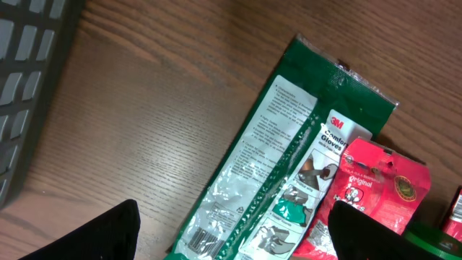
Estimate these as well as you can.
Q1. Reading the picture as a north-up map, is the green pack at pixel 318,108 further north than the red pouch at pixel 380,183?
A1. yes

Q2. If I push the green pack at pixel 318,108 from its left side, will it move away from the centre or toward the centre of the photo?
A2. away from the centre

